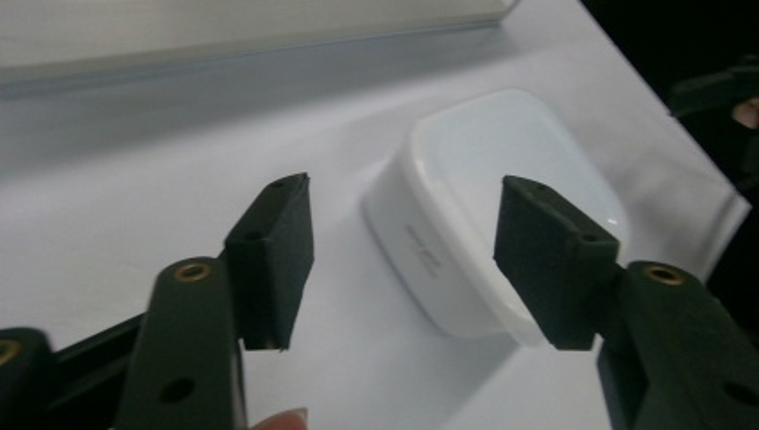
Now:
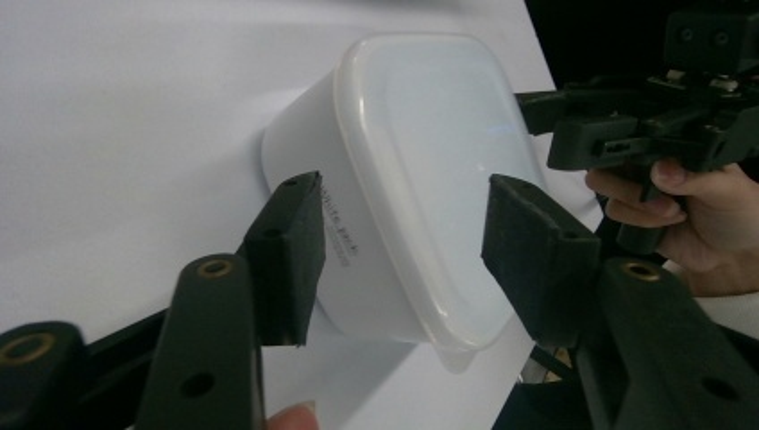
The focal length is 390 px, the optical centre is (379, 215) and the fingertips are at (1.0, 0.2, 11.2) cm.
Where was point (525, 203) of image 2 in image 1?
[541, 205]
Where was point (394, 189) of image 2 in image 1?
[454, 218]
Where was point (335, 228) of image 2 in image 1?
[420, 251]
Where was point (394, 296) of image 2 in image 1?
[475, 297]
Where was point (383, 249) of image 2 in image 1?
[457, 263]
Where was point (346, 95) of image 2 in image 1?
[410, 161]
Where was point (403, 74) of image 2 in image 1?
[452, 136]
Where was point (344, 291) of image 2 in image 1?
[439, 297]
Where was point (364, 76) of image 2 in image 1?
[421, 145]
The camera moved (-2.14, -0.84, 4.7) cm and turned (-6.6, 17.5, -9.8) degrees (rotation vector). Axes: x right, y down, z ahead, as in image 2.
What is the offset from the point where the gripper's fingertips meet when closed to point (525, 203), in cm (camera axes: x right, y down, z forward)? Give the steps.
In image 1: (541, 205)
Lens distortion: small
With the camera's turn undone = (541, 205) rotated by (6.6, -17.5, 9.8) degrees = (418, 178)
Disparity in x = 418 - 525 = -107 px
Pixels from centre = 418 - 379 = 39 px
Depth = (focal length · move right - pixels from centre · move ahead) / disparity = (390 · (-2.14) - 39 · 4.7) / (-107) = (-834.6 - 183.3) / (-107) = -1017.9 / (-107) = 9.5 cm
Right of the camera = (x - centre x) · depth / focal length = (525 - 379) · 9.5 / 390 = 3.6 cm
Down from the camera = (y - centre y) · depth / focal length = (203 - 215) · 9.5 / 390 = -0.3 cm
Offset = (right, down, depth) - fingertips = (3.6, -0.3, 9.5) - (1.0, 0.2, 11.2) = (2.6, -0.5, -1.7) cm
Between the fingers? maybe
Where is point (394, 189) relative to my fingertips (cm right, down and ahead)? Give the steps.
In image 1: (454, 218)
Lens distortion: small
With the camera's turn undone = (454, 218) rotated by (6.6, -17.5, 9.8) degrees = (337, 175)
Disparity in x = 337 - 394 = -57 px
Pixels from centre = 337 - 379 = -42 px
Depth = (focal length · move right - pixels from centre · move ahead) / disparity = (390 · (-2.14) - (-42) · 4.7) / (-57) = (-834.6 - (-197.4)) / (-57) = -637.2 / (-57) = 11.2 cm
Right of the camera = (x - centre x) · depth / focal length = (394 - 379) · 11.2 / 390 = 0.4 cm
Down from the camera = (y - centre y) · depth / focal length = (189 - 215) · 11.2 / 390 = -0.7 cm
Offset = (right, down, depth) - fingertips = (0.4, -0.7, 11.2) - (1.0, 0.2, 11.2) = (-0.6, -0.9, 0.0) cm
Between the fingers? yes
